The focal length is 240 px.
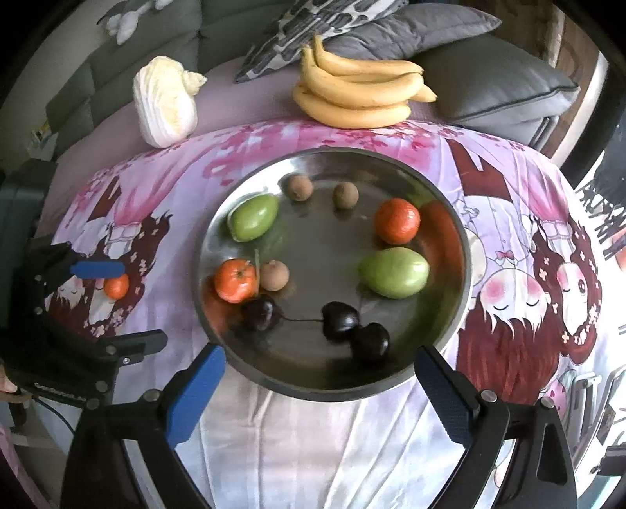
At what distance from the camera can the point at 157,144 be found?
32.0 centimetres

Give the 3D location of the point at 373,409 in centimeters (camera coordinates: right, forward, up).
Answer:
(4.3, 16.1, -10.3)

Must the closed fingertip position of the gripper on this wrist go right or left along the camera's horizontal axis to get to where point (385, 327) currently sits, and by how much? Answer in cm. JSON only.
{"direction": "right", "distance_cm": 5.4}

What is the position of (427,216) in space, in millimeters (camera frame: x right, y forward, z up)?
(104, 208, 57)

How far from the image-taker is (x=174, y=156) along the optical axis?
12.34 inches

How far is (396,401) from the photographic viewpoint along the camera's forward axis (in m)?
0.162

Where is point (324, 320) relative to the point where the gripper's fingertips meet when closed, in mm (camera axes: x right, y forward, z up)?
(4, 50, 3)

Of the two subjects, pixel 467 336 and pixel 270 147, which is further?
pixel 270 147

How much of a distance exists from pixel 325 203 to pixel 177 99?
13.39 inches

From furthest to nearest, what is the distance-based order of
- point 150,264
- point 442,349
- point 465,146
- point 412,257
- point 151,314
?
1. point 465,146
2. point 150,264
3. point 151,314
4. point 412,257
5. point 442,349

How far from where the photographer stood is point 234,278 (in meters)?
0.186

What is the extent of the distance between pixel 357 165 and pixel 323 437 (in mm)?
259

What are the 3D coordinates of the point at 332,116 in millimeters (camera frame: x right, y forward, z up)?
(21, 283, 222)

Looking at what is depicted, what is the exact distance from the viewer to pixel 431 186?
201 millimetres

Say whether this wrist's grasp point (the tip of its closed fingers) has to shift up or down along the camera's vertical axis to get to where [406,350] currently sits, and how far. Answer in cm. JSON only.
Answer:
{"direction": "down", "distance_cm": 1.9}

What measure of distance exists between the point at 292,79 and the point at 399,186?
0.357m

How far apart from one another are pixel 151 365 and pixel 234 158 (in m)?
0.272

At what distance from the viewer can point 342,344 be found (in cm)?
18.4

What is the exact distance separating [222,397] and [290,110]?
423 mm

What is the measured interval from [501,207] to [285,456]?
0.344m

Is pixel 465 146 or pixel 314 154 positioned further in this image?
pixel 465 146

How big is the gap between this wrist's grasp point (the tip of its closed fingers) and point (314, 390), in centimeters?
3.9

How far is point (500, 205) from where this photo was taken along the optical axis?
0.223m

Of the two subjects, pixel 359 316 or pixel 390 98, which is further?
pixel 390 98

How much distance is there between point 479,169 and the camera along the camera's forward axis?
9.68 inches

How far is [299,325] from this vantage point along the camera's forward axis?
194 millimetres

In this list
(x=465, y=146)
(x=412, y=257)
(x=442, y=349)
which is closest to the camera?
(x=442, y=349)
